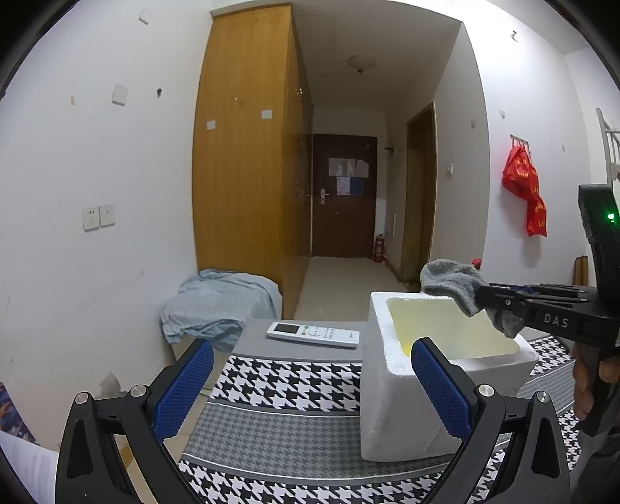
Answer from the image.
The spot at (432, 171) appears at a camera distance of 1.955 m.
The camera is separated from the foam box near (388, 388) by 0.173 m.
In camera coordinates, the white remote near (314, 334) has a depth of 0.478 m.
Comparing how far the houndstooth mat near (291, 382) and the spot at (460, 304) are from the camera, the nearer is the spot at (460, 304).
